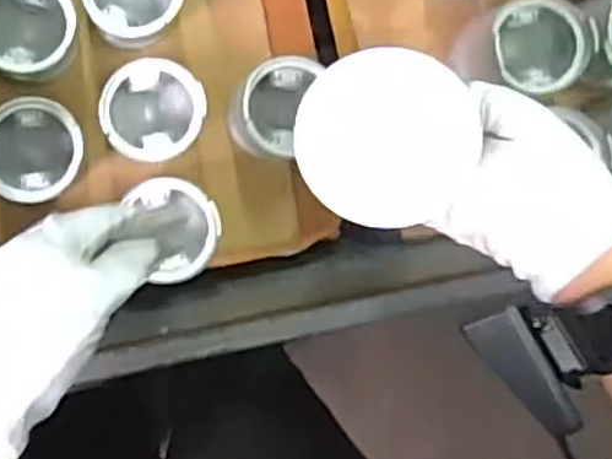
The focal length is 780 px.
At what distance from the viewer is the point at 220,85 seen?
2.364 feet

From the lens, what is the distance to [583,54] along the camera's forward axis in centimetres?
70.0

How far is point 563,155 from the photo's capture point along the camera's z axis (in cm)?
42.5

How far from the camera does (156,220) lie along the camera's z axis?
1.404ft

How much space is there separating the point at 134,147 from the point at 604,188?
35.2 centimetres

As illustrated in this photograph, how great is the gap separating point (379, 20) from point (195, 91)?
214mm

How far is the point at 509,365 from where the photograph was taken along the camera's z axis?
449 millimetres

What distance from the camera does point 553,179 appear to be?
426mm

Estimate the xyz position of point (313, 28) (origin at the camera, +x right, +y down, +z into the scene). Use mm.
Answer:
(5, -194, 750)

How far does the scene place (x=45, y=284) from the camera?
36.2 centimetres

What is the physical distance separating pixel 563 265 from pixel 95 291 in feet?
0.767

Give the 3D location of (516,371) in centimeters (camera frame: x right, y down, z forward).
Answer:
(10.4, 7.0, 44.8)

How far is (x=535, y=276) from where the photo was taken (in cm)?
44.0

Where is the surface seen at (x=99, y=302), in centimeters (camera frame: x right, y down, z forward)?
(-9.7, 3.4, 36.1)

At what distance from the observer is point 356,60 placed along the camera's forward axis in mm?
385
